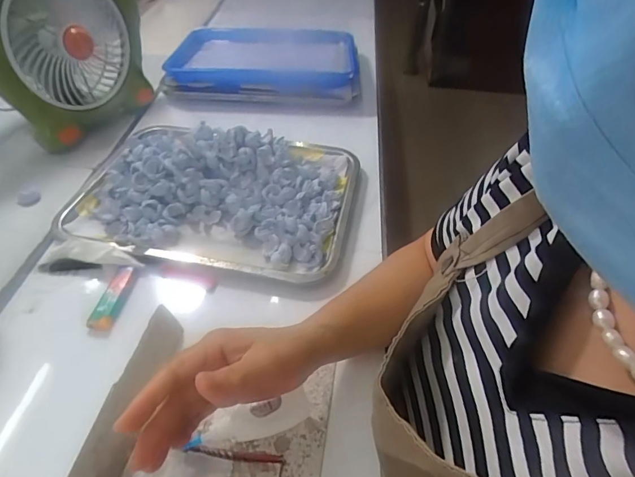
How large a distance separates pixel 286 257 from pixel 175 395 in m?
0.239

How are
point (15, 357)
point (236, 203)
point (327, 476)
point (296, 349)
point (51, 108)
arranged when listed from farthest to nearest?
point (51, 108) → point (236, 203) → point (15, 357) → point (327, 476) → point (296, 349)

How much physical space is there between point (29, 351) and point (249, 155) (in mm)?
333

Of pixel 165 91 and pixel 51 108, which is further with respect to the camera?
pixel 165 91

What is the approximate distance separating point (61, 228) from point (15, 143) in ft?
0.590

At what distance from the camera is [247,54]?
901 mm

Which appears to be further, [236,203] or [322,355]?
[236,203]

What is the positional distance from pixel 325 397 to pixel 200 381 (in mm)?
149

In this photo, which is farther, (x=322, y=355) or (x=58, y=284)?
(x=58, y=284)

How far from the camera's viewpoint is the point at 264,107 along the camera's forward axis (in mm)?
751

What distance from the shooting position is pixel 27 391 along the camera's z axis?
1.382 ft

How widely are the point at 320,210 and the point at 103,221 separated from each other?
269 millimetres

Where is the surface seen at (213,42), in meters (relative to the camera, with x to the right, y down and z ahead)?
(-0.208, -0.393, 0.863)

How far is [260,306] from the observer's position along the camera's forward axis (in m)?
0.473

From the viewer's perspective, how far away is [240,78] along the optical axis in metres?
0.734

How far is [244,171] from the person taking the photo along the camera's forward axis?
57.2 centimetres

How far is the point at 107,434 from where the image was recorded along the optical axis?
1.041ft

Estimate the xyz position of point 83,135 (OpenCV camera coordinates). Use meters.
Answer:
(-0.374, -0.164, 0.685)

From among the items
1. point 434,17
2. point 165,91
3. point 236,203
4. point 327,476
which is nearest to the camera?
point 327,476

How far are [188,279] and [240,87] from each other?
0.401 meters

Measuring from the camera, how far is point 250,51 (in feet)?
2.934

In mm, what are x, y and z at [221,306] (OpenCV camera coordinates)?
(-107, 75, 478)

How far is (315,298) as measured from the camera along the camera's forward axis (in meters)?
0.470
